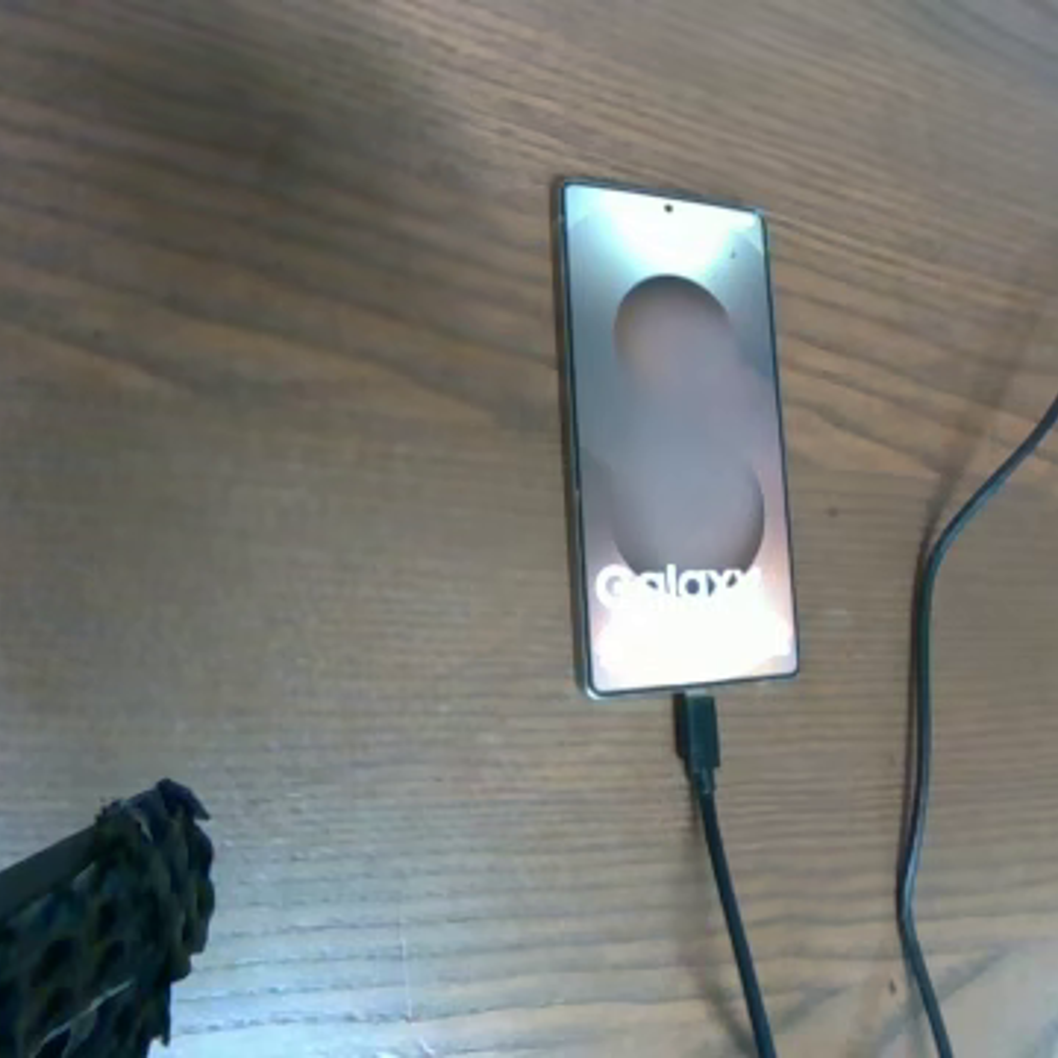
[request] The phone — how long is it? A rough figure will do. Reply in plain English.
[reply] The estimate for the length of the phone is 0.16 metres.
